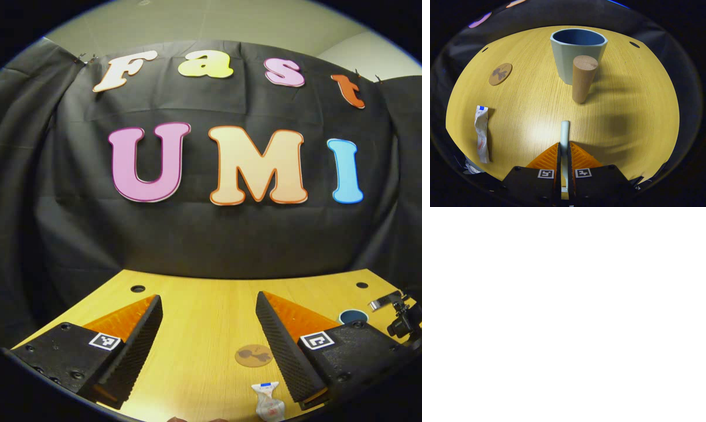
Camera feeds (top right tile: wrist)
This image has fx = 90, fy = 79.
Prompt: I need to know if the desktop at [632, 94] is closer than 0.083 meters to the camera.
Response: Nope

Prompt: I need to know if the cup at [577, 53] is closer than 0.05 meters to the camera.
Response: Nope

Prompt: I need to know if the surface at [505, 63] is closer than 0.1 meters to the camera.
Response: Nope

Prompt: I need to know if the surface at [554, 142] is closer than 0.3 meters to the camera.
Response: Yep

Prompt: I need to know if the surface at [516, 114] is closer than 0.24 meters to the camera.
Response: Yep

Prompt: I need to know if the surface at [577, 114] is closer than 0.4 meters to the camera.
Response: Yep

